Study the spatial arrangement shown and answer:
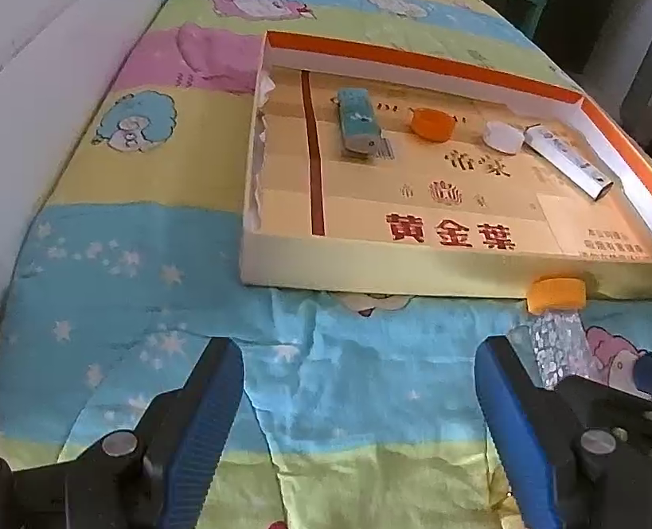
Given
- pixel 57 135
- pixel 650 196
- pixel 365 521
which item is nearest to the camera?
pixel 365 521

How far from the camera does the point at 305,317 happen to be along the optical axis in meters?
0.206

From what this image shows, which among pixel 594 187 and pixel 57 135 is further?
pixel 594 187

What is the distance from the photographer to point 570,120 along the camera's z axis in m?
0.406

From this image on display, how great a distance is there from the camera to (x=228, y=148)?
283 mm

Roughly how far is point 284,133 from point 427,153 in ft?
0.307

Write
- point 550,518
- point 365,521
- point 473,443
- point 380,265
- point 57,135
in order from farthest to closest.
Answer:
1. point 57,135
2. point 380,265
3. point 473,443
4. point 365,521
5. point 550,518

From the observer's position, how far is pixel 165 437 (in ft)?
0.270

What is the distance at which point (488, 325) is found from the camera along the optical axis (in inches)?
8.75

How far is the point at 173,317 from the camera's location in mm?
195

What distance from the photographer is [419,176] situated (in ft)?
0.945

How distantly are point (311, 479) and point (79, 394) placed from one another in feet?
0.297

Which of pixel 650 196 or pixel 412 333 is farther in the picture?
pixel 650 196

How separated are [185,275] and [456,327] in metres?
0.124

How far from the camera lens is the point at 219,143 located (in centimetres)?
28.5

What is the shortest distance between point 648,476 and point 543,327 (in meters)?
0.159

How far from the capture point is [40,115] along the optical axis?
215 mm

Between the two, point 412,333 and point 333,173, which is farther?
point 333,173

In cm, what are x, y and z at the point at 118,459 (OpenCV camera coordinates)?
(-3.6, 3.4, 7.5)

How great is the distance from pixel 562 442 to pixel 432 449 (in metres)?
0.107

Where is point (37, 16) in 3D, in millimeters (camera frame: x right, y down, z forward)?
(-144, -116, 186)

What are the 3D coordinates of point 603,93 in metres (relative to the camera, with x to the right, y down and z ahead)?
(1.381, -0.834, 2.045)

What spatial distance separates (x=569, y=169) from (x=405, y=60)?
15.8 centimetres
